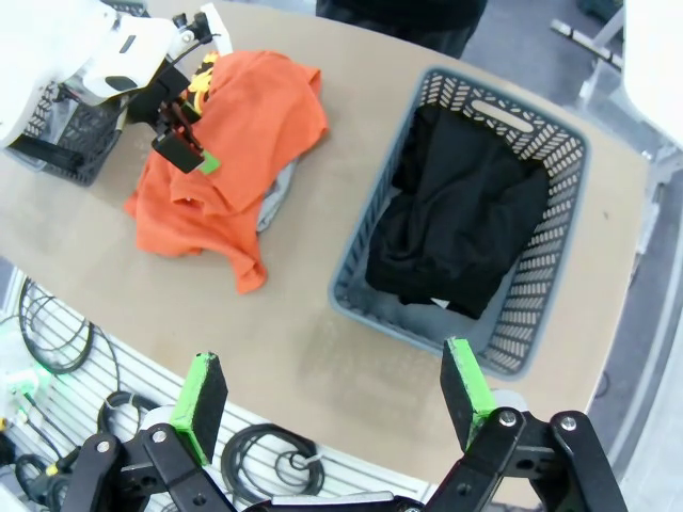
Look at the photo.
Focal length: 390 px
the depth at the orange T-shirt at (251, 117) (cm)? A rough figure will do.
about 46 cm
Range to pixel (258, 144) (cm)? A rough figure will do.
about 46 cm
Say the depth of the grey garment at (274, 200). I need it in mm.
about 492 mm
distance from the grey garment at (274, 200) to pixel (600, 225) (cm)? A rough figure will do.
about 47 cm
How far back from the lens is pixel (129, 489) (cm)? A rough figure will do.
about 8 cm
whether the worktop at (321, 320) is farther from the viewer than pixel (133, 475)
yes
